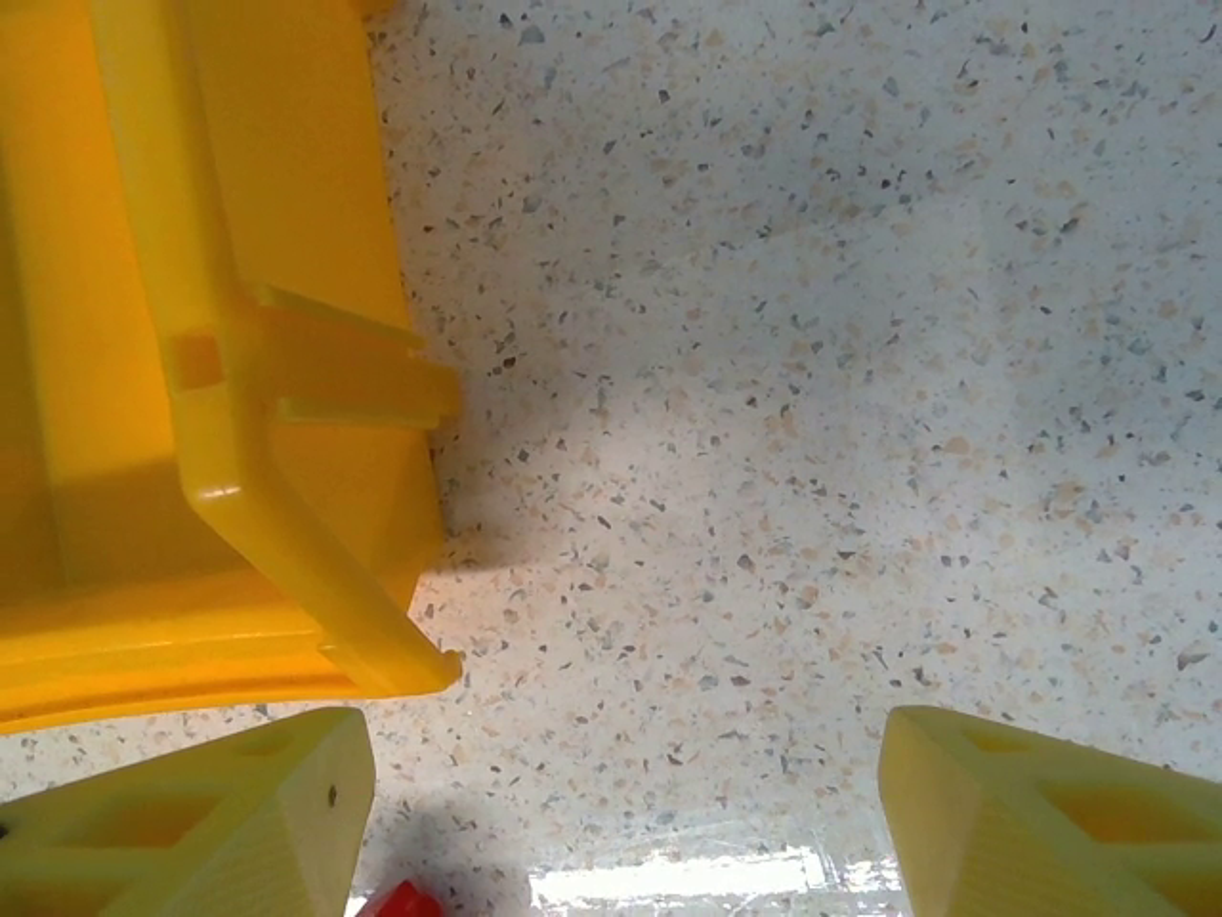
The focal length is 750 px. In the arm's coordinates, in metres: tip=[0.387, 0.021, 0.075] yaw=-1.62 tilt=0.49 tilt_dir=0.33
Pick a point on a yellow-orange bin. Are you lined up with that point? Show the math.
Yellow-orange bin: at (222, 400)
Going straight down, the gripper lands at: (683, 631)
Gap right in the picture ≈ -0.045 m
Gap up in the picture ≈ 0.043 m
Picture right, in the arm's axes = (cos(yaw), sin(yaw)) = (cos(-1.62), sin(-1.62)) = (-0.049, -0.999)
Picture up, in the arm's axes = (-sin(yaw), cos(yaw)) = (0.999, -0.049)
Move = gap right × picture right + gap up × picture up = -0.045 × (-0.049, -0.999) + 0.043 × (0.999, -0.049) = (0.045, 0.043) m
Target = tip + move = (0.387, 0.021) + (0.045, 0.043) = (0.432, 0.064) m
Length of the move = √(0.045² + 0.043²) = 0.062 m
Lined up (within 0.02 m)? 0.062 ≥ 0.02, so no
